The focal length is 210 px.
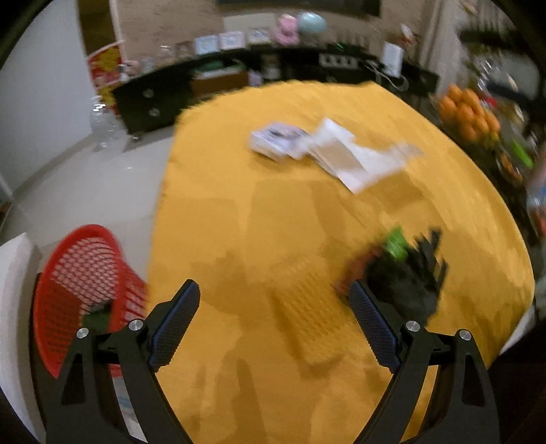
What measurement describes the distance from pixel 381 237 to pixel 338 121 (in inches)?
9.61

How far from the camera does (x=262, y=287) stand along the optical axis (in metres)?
0.17

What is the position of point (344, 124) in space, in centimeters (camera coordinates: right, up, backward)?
(12.5, 17.9, -32.4)

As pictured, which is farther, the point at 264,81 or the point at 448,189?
the point at 264,81

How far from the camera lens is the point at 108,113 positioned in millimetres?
1066

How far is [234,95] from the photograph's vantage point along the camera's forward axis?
16.60 inches

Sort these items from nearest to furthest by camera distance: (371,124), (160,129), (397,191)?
(397,191) → (371,124) → (160,129)

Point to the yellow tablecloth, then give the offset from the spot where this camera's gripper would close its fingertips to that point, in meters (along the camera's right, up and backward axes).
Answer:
[273,222], offset (0.001, 0.039, -0.074)

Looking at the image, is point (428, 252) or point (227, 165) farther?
point (227, 165)

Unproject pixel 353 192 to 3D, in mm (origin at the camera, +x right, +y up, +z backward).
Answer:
(91, 39, -224)

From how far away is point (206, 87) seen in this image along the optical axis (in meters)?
1.02

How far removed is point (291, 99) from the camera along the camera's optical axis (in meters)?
0.39

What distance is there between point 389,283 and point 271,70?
1.46 meters

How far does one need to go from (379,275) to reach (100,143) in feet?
6.35

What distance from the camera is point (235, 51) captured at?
2.794 feet

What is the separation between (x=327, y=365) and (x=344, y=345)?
0.02 m

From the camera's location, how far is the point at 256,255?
0.18 metres

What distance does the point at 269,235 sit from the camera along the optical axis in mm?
196
